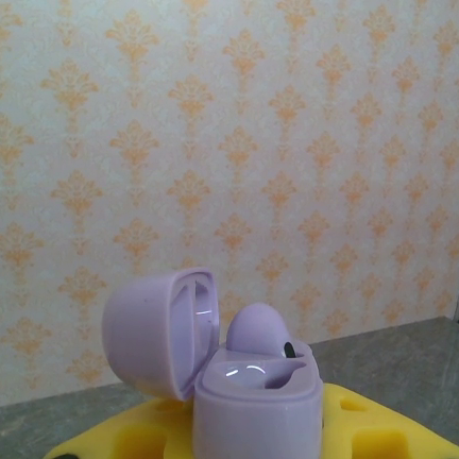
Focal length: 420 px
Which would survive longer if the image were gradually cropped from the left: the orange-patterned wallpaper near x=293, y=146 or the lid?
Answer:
the orange-patterned wallpaper
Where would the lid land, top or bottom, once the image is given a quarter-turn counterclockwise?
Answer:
bottom
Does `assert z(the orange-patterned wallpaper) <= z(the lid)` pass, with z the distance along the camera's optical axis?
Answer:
no
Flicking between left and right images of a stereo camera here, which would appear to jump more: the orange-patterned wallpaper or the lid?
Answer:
the lid
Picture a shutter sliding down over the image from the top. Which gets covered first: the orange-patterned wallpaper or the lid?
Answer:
the orange-patterned wallpaper
